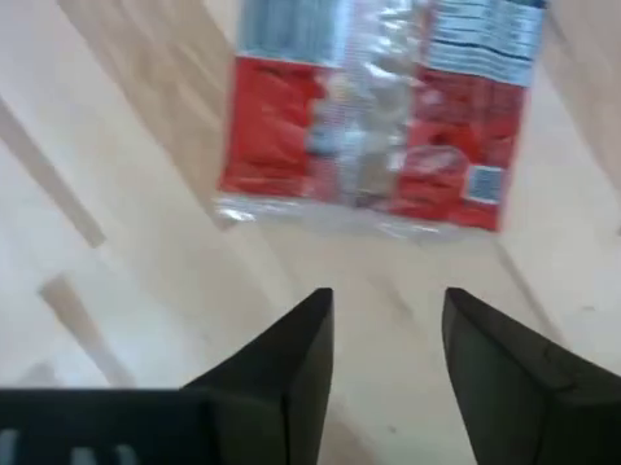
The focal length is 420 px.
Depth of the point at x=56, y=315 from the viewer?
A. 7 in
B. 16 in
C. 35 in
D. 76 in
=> A.
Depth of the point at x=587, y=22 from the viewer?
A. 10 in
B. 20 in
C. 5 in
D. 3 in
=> C.
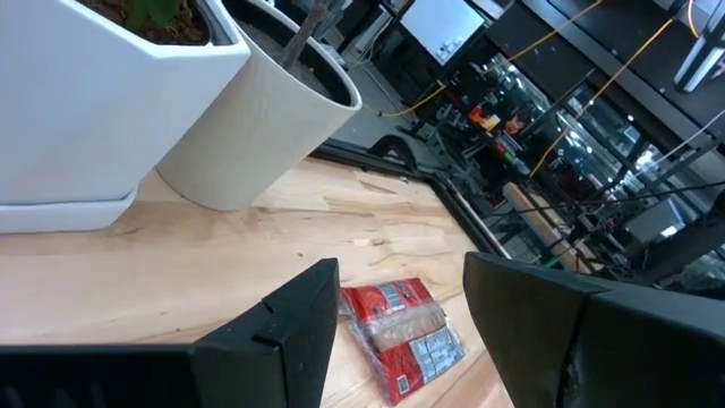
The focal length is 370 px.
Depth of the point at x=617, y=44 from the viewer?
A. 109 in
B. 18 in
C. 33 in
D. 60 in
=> A.
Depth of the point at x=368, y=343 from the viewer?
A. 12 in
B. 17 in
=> A.
